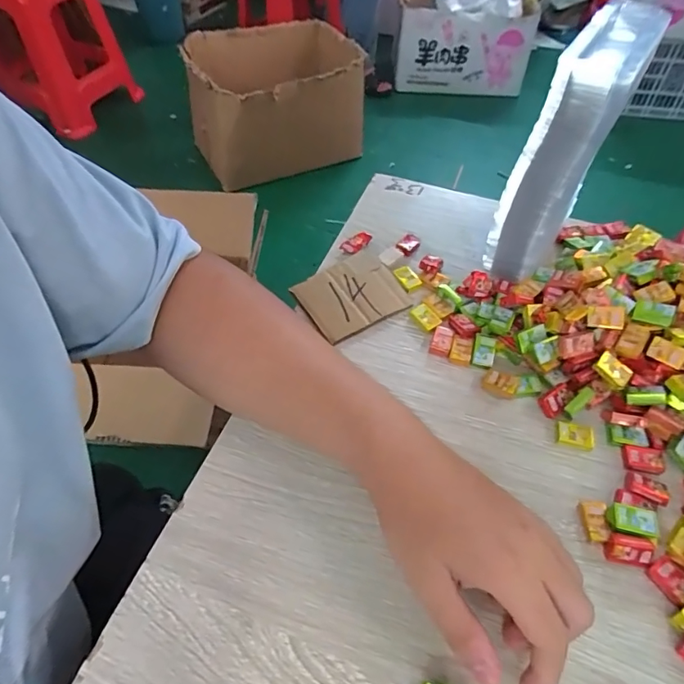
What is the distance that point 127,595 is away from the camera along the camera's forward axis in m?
0.304

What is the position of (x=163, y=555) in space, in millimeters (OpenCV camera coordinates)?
(-115, 137, 318)

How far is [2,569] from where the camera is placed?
259mm

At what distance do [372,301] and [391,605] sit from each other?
24.8cm

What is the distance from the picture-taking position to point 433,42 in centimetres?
195.6

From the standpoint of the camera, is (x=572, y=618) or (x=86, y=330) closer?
(x=572, y=618)

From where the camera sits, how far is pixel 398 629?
0.972 ft

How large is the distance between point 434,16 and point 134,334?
2.029 meters

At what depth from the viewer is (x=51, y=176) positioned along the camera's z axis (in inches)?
10.84

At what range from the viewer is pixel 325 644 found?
291 millimetres

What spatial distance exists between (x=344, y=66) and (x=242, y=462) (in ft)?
5.046

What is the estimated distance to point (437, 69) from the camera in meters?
2.067

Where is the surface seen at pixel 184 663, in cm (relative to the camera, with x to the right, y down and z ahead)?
(-8.9, 18.2, 28.3)

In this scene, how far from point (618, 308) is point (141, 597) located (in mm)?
395

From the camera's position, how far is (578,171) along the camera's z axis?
0.373 m

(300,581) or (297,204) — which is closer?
(300,581)

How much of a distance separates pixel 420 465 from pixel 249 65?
5.843 feet

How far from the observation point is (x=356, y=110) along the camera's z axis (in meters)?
1.604

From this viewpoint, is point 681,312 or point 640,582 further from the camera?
point 681,312

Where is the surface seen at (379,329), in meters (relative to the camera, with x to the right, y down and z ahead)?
(0.034, -0.012, 0.443)

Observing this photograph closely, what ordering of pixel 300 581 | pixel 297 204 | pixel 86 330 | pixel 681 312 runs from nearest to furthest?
pixel 300 581, pixel 86 330, pixel 681 312, pixel 297 204

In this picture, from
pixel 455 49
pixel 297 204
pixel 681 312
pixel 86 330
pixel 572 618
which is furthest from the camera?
pixel 455 49

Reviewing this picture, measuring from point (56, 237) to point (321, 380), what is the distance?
181mm
